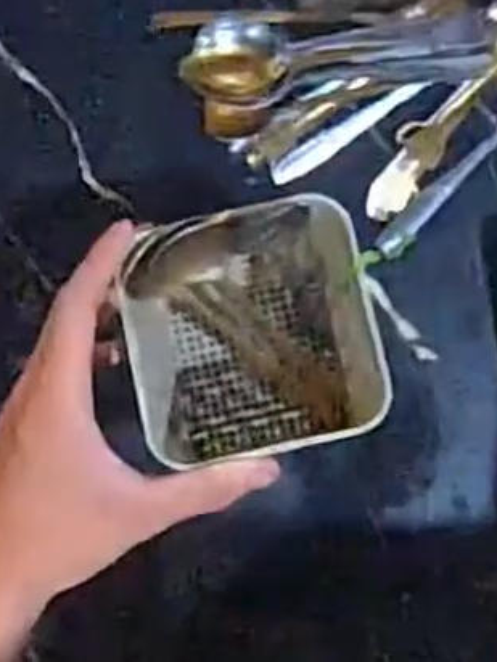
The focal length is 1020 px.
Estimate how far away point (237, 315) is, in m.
0.478
